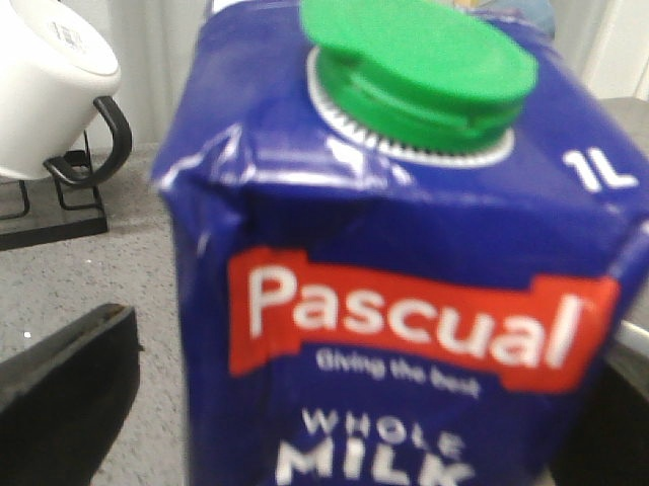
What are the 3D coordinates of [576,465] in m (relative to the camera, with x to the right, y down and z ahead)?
(0.040, 0.039, 0.080)

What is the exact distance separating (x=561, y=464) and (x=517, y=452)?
12mm

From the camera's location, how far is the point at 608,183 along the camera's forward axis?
6.8 centimetres

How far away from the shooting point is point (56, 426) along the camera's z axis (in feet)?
0.237

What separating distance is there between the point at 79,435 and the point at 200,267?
0.038 metres

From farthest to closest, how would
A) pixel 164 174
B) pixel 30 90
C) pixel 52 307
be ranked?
pixel 52 307 > pixel 30 90 > pixel 164 174

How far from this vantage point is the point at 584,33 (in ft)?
2.404

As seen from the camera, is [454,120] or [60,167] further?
[60,167]

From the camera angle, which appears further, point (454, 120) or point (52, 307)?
point (52, 307)

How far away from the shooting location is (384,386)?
0.069 metres

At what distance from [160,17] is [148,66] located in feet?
0.159

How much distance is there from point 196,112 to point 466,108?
3.6 cm

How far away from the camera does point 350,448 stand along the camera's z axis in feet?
0.245

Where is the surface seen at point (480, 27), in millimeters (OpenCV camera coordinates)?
(23, -29, 76)

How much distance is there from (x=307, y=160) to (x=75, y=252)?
34.5cm

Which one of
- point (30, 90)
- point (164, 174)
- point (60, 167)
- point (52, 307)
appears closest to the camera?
point (164, 174)

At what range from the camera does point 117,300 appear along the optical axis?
1.040ft

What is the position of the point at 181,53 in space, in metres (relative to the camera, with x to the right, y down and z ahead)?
(-0.149, -0.172, 0.515)

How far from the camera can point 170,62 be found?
51.4 centimetres

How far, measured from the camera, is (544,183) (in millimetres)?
65

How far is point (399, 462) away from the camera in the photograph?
0.258 feet

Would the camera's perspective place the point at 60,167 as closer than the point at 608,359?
No
